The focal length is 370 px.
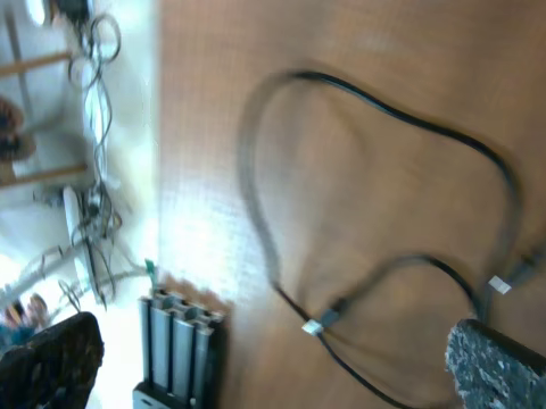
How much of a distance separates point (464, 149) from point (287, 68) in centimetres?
9.0

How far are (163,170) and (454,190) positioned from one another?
0.564ft

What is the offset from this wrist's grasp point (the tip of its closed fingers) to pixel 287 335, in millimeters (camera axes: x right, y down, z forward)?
(8, 59, 164)

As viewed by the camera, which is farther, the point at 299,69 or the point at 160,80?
the point at 160,80

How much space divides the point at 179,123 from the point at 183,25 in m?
0.053

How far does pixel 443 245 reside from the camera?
0.183 m

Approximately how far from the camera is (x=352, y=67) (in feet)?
0.544

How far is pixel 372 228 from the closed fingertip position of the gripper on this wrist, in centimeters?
11.4

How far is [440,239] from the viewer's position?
7.16 inches

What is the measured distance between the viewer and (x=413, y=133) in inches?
6.56

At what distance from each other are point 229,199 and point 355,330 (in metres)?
0.114

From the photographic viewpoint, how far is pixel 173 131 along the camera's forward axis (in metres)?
0.224

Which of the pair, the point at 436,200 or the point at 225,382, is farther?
the point at 225,382

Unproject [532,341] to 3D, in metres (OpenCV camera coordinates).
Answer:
(0.135, 0.071, 0.184)

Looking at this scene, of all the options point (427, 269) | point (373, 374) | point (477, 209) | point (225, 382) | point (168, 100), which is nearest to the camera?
point (477, 209)

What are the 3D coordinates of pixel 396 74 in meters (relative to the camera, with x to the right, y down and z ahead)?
(0.054, -0.057, 0.159)

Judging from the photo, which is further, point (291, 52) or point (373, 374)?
point (373, 374)

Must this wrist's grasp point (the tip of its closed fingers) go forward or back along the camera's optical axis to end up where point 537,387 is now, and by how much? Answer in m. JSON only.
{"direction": "back", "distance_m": 0.030}

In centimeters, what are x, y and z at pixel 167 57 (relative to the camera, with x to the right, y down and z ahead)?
(-5.7, -8.1, 20.4)

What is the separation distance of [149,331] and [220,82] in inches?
8.06

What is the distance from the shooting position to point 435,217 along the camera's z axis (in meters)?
0.179

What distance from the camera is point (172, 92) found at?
0.697 feet

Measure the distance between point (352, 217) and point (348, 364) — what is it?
0.112 metres

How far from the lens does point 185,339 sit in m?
0.284

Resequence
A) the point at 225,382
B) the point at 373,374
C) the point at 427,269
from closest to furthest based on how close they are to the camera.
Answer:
1. the point at 427,269
2. the point at 373,374
3. the point at 225,382

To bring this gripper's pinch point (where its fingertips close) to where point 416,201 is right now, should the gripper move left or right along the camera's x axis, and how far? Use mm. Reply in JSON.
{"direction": "right", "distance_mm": 68}

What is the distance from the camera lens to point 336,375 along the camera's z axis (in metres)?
0.256
